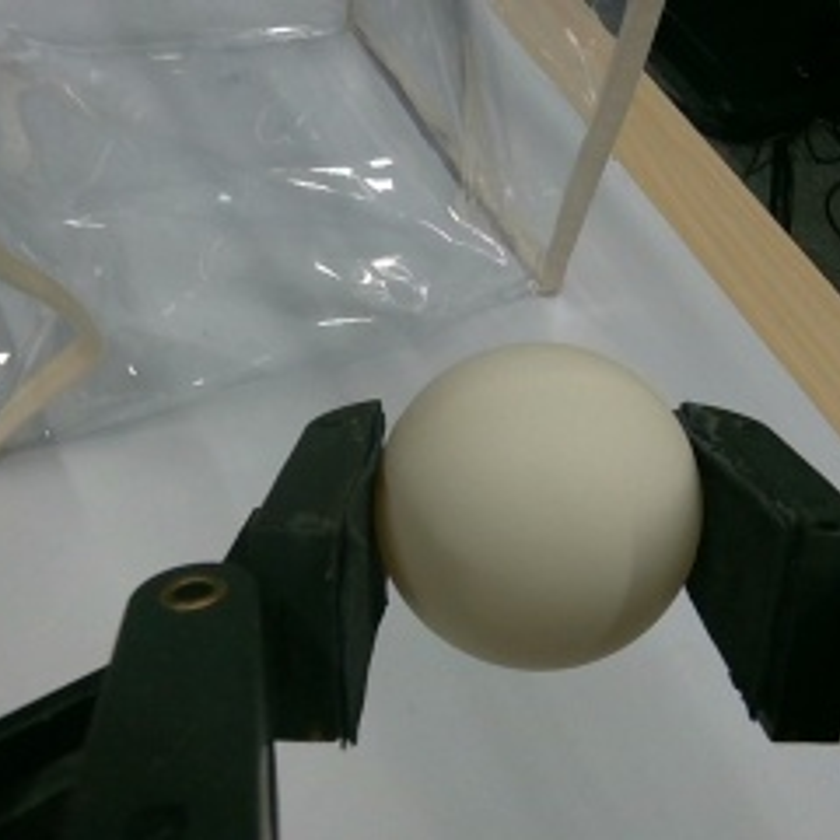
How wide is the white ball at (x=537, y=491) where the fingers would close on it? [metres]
about 0.037 metres
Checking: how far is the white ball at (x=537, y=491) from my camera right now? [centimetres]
about 8.2 centimetres
